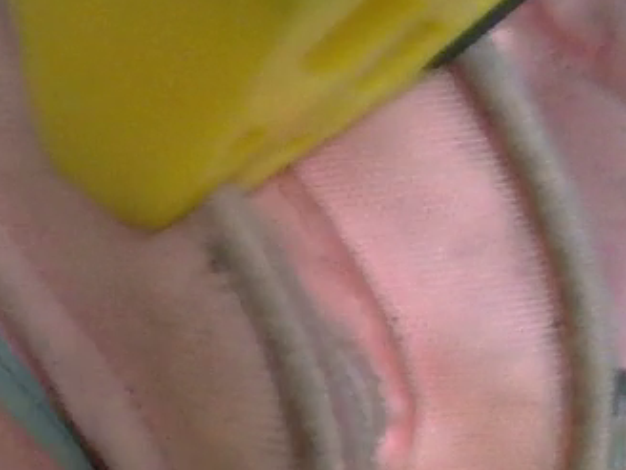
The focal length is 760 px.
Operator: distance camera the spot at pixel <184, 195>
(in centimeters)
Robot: 7.1
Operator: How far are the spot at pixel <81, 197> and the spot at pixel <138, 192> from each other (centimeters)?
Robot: 1.3
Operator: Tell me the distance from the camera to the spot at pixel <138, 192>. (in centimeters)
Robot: 7.5
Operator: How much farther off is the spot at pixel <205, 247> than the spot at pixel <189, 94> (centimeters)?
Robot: 2.0
